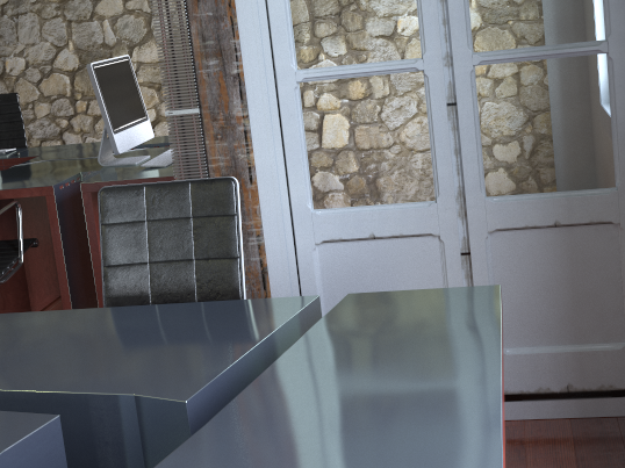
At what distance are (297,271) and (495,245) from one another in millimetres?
637

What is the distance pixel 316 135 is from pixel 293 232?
0.33 meters

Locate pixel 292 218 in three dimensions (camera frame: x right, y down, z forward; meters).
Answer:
(-0.06, -0.05, 3.31)

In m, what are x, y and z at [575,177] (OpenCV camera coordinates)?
(0.81, -0.17, 3.13)

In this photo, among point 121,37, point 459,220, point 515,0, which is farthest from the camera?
point 121,37

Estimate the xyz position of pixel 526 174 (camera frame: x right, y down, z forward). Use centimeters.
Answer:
(66, -18, 316)

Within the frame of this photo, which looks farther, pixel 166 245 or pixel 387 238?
pixel 387 238

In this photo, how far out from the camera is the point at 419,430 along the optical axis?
71.0 inches

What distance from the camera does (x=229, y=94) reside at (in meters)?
3.23

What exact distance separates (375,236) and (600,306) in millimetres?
730

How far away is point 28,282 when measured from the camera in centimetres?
508

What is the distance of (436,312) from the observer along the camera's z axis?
240 cm

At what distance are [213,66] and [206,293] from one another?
730mm

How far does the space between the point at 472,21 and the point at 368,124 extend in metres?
0.45

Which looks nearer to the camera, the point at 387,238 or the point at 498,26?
the point at 498,26

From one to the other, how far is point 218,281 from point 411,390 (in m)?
1.13

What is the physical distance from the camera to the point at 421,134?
3.18 m

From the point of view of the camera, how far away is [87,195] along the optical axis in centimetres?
434

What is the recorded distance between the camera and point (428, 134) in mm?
3178

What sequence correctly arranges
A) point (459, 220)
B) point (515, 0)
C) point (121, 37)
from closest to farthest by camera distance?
point (515, 0), point (459, 220), point (121, 37)

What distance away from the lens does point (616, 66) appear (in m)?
3.01

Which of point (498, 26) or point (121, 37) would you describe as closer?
point (498, 26)

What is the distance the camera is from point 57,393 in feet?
7.18
